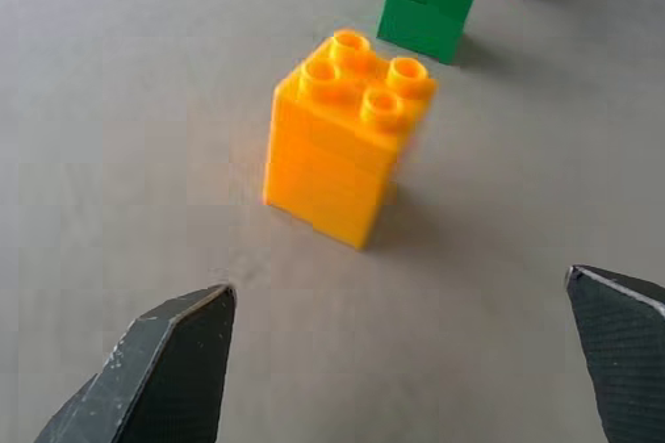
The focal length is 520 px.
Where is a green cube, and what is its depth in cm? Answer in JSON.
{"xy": [414, 25], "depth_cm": 19.7}
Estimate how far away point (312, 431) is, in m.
0.107
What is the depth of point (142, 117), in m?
0.151
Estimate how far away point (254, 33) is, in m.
0.186
